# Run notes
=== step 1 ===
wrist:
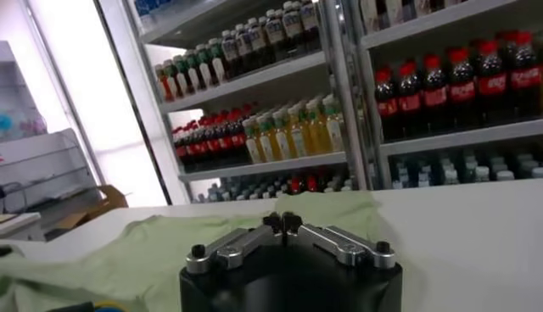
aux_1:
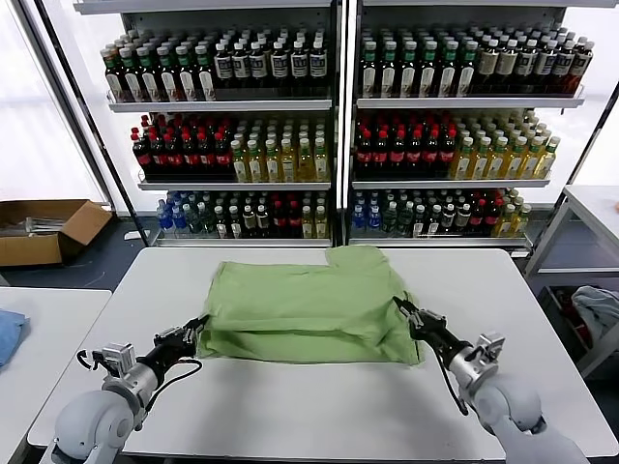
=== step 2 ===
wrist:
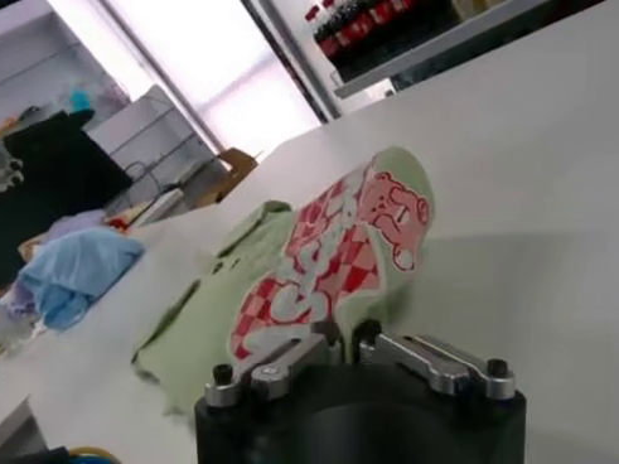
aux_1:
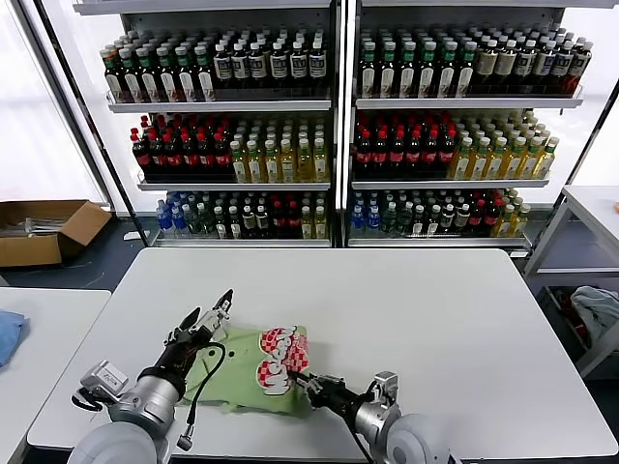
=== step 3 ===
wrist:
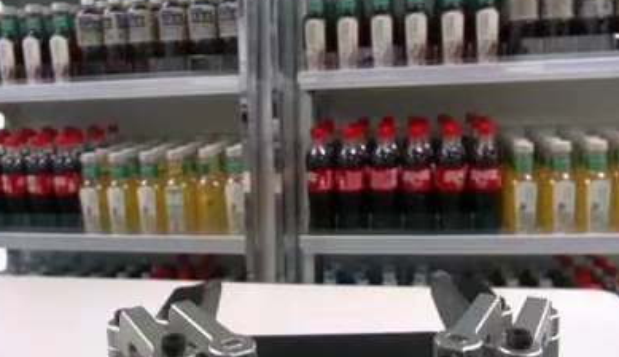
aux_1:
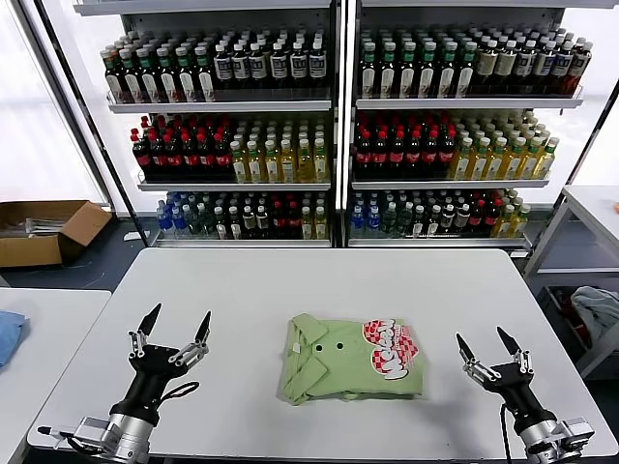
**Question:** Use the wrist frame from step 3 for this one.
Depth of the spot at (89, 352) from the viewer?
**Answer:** The camera is 459 millimetres from the spot at (89, 352).

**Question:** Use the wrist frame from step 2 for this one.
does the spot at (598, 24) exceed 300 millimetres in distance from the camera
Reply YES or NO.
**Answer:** YES

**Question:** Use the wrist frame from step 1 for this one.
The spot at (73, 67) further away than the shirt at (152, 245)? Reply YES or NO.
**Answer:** YES

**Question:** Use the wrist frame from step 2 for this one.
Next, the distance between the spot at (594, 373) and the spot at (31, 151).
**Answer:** Best guess: 1681 millimetres.

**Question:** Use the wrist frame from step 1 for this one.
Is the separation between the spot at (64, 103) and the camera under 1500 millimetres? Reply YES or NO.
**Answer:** NO

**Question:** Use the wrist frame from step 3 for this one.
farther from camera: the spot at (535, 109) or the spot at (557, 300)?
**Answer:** The spot at (535, 109) is deeper.

